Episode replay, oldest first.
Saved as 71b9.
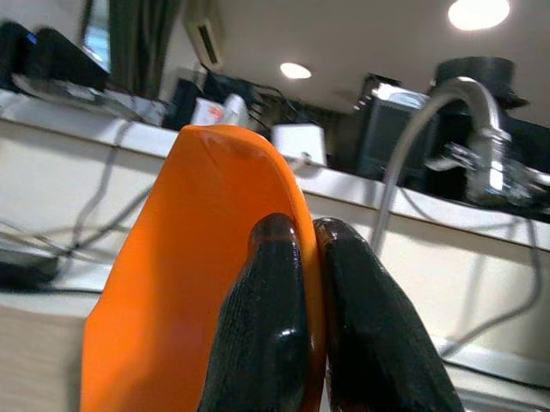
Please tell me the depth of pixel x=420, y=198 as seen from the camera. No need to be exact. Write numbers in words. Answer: four hundred seventy-three millimetres
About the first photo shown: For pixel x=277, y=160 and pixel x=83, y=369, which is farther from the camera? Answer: pixel x=83, y=369
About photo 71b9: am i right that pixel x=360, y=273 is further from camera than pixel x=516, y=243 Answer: no
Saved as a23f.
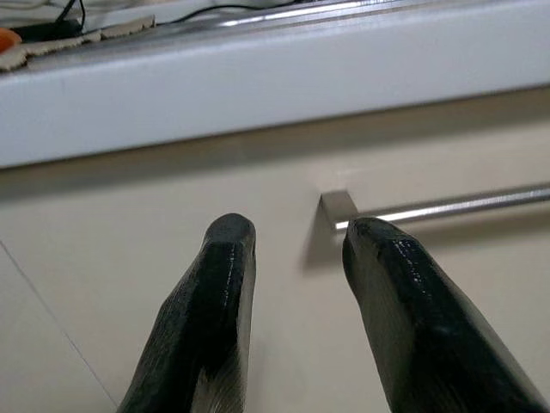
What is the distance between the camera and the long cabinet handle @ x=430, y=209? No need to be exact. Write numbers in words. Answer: one hundred seventy-six millimetres
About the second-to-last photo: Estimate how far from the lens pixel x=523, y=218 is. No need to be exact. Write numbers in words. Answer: four hundred seventy-nine millimetres
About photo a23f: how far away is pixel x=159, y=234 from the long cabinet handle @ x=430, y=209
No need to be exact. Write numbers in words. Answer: one hundred fifty-two millimetres
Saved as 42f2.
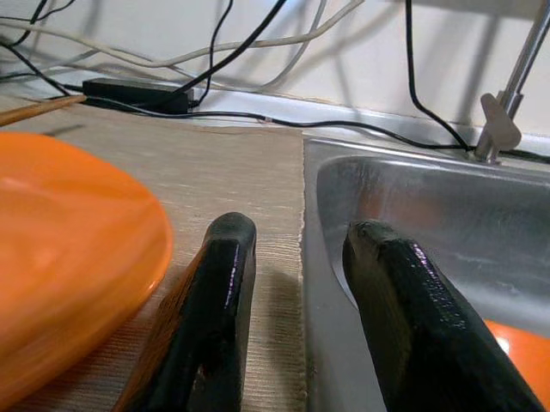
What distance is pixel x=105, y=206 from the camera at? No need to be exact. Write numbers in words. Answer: one hundred seventy-seven millimetres
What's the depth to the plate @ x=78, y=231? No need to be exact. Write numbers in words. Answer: one hundred fifty-five millimetres
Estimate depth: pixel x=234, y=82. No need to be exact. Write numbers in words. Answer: four hundred ninety-seven millimetres
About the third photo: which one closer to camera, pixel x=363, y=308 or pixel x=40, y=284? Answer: pixel x=363, y=308
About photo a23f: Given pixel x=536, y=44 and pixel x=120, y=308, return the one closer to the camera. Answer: pixel x=536, y=44
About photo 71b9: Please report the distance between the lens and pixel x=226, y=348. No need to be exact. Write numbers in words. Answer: fifty-eight millimetres
